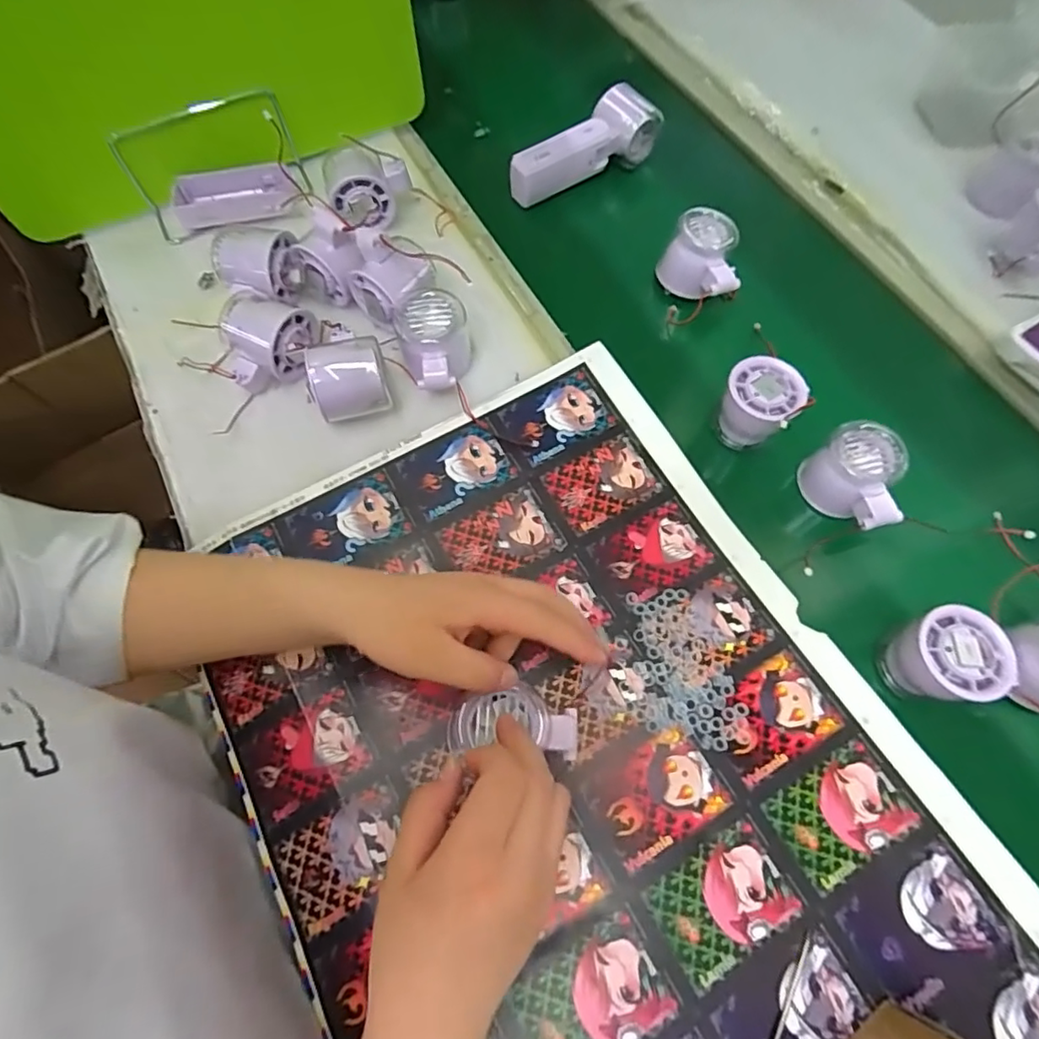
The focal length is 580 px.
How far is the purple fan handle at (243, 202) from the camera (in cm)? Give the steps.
Opposite edges: (172, 208), (299, 186)
Actual size ≈ 12.5 cm
Size in pixels = √((299 - 172)² + (208 - 186)²) = 129 px
Depth = focal length · actual size / size in pixels = 580 · 12.5 / 129 = 56.2 cm
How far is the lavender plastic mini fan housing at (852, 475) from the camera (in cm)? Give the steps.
Opposite edges: (796, 473), (906, 472)
Actual size ≈ 8.3 cm
Size in pixels = √((906 - 796)² + (473 - 472)²) = 110 px
Depth = focal length · actual size / size in pixels = 580 · 8.3 / 110 = 43.8 cm
